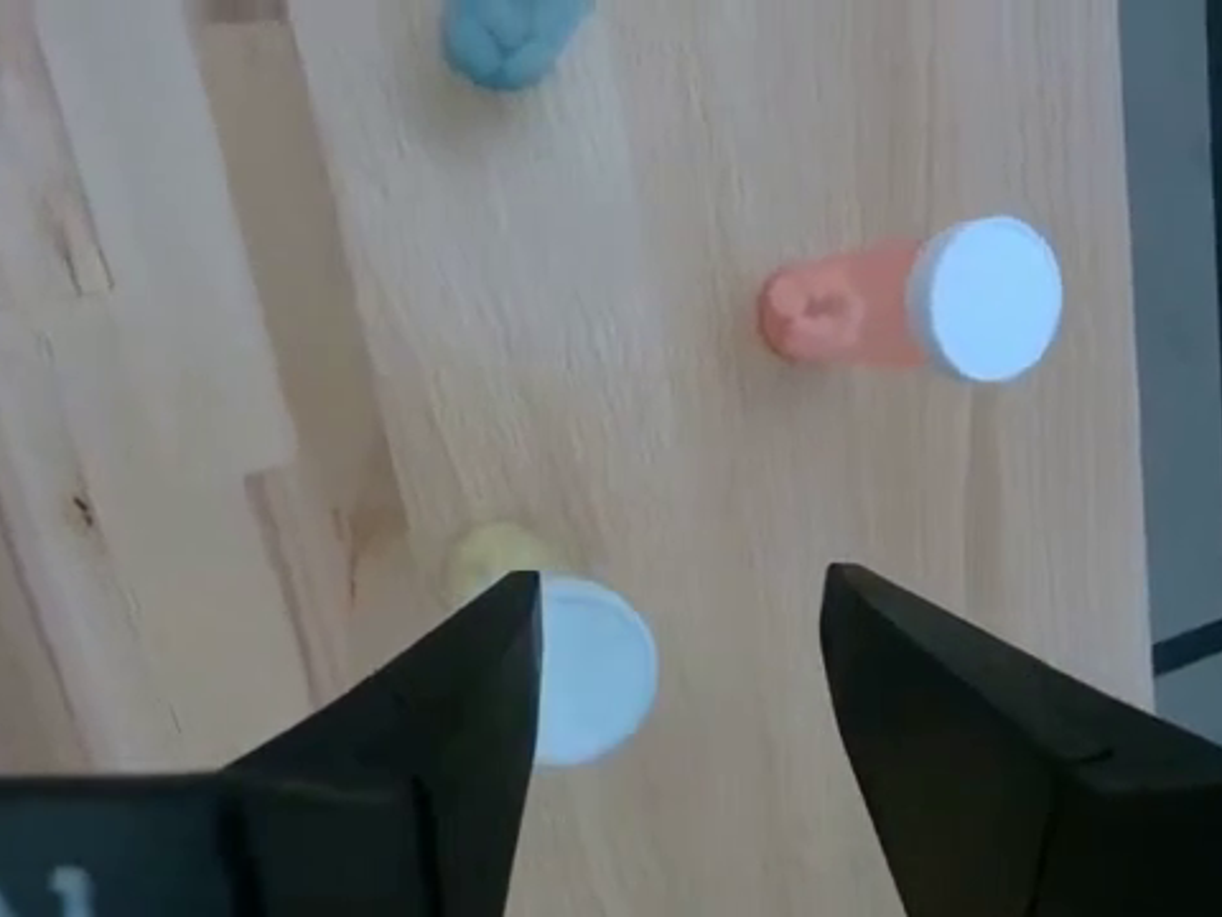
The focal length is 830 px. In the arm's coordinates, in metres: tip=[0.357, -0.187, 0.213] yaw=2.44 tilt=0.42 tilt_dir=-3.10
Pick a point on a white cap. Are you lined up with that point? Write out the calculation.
White cap: pixel (589, 668)
Spot straight below the gripper: (548, 524)
Gap right in the picture ≈ -0.010 m, ignoring height (the point only appears right of the landing spot because of the viewpoint)
Gap up in the picture ≈ -0.011 m
Picture right, in the arm's axes = (cos(yaw), sin(yaw)) = (cos(2.44), sin(2.44)) = (-0.764, 0.645)
Picture up, in the arm's axes = (-sin(yaw), cos(yaw)) = (-0.645, -0.764)
Move = gap right · picture right + gap up · picture up = -0.010 · (-0.764, 0.645) + (-0.011) · (-0.645, -0.764) = (0.015, 0.002) m
Goal = tip + move = (0.357, -0.187) + (0.015, 0.002) = (0.372, -0.185) m
Distance to move = √(0.015² + 0.002²) = 0.015 m
Lined up (within 0.02 m)? 0.015 < 0.02, so yes
